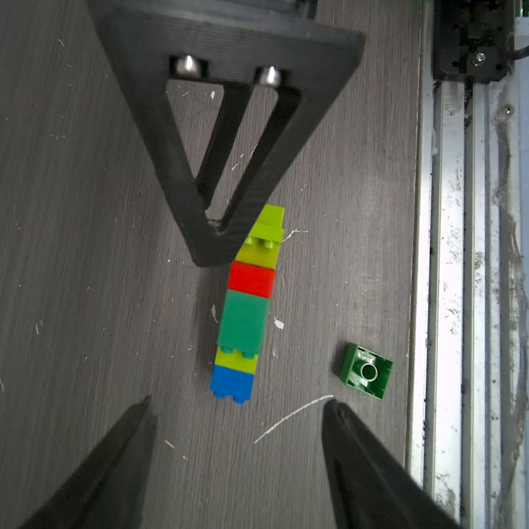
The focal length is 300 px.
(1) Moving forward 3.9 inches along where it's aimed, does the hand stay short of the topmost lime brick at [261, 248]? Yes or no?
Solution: yes
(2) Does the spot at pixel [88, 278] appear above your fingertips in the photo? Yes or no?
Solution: yes
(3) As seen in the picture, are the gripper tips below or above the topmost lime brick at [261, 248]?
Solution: below
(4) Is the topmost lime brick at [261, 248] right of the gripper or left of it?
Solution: right
